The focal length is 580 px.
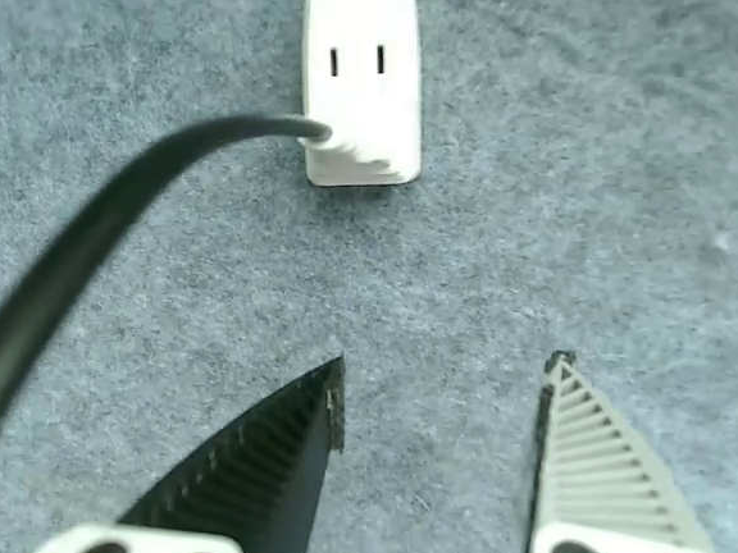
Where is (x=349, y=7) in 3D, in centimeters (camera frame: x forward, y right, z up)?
(14.0, -0.5, 6.5)

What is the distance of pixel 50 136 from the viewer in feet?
0.60

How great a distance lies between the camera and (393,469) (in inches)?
7.55

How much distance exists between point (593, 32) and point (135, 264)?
0.15 m

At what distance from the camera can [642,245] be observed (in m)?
0.16

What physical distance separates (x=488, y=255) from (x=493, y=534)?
0.09 m

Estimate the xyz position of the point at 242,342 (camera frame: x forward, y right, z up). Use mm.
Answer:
(190, -42, -22)

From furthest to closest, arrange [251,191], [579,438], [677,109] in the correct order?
1. [251,191]
2. [677,109]
3. [579,438]

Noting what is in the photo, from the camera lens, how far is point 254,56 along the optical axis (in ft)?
0.55

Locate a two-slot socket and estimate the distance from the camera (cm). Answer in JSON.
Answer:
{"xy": [360, 87], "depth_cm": 14.1}

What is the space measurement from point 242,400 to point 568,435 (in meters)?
0.12

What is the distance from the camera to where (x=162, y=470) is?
0.21 m

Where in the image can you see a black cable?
(85,247)

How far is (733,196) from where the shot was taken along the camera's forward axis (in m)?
0.16

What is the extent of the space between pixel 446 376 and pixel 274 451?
9.0 cm

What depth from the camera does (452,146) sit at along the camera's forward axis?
0.16m

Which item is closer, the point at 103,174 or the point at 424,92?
the point at 424,92

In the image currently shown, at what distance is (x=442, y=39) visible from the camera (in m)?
0.16
